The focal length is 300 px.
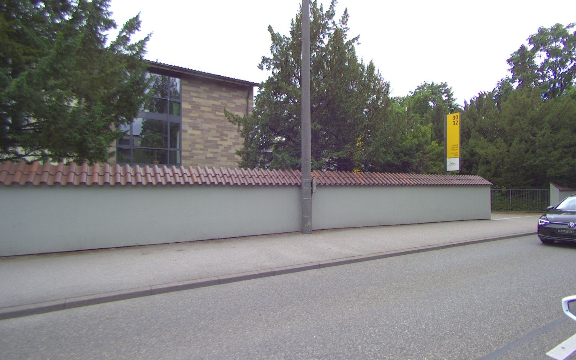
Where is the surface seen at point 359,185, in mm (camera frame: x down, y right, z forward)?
(115, 2512, 10643)

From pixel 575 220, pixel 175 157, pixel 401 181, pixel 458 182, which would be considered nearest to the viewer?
pixel 575 220

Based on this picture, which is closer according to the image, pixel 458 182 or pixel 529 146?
pixel 458 182

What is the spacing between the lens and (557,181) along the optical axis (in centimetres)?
1989

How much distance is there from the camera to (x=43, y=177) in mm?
6168

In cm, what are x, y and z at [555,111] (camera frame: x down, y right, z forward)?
(-454, 1768, 1967)

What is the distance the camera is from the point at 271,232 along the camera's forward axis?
8.74 metres

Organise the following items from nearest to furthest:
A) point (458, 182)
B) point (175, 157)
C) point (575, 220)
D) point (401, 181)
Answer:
point (575, 220)
point (401, 181)
point (458, 182)
point (175, 157)

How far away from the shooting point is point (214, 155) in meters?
19.8

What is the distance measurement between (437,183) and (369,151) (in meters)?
3.79

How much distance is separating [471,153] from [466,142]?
2.73m

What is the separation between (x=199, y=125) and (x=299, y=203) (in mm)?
12558

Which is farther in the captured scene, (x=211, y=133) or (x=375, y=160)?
(x=211, y=133)

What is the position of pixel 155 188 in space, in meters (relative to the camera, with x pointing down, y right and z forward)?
(0.14, -3.31, 7.23)

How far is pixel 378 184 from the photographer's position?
36.4 feet

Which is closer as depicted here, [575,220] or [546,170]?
[575,220]

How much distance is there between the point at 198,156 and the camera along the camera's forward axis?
19.2 meters

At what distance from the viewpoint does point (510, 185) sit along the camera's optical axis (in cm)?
2115

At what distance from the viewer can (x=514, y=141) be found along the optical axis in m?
19.6

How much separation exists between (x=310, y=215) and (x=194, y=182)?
3.77m

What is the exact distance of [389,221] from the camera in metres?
11.3

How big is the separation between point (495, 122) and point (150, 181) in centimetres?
2335

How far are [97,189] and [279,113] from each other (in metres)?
6.62
